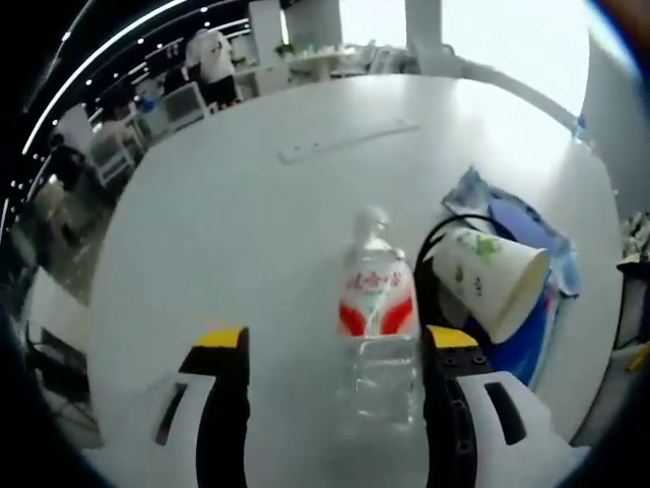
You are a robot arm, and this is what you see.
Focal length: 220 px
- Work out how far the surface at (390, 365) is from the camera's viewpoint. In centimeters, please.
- about 10.1 centimeters
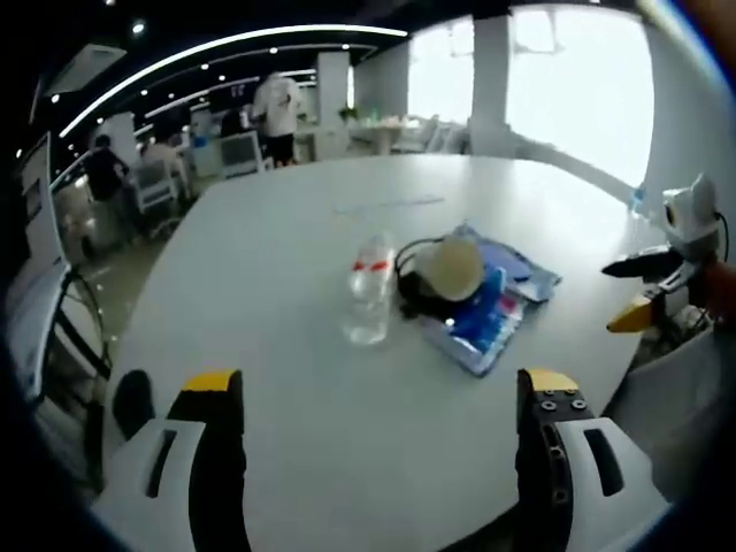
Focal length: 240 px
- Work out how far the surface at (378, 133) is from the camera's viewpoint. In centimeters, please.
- about 314.9 centimeters
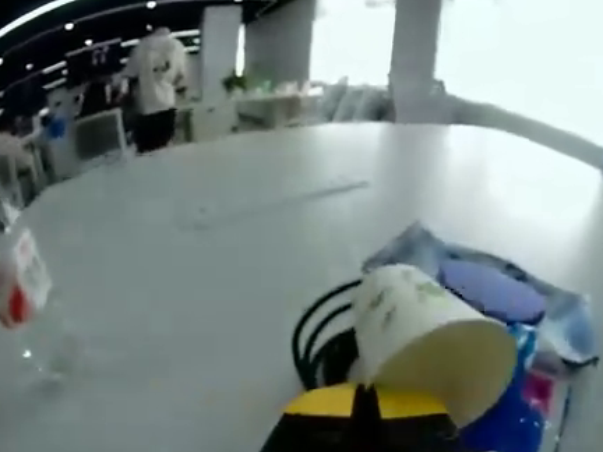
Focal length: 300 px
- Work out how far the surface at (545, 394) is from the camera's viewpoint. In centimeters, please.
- about 11.9 centimeters
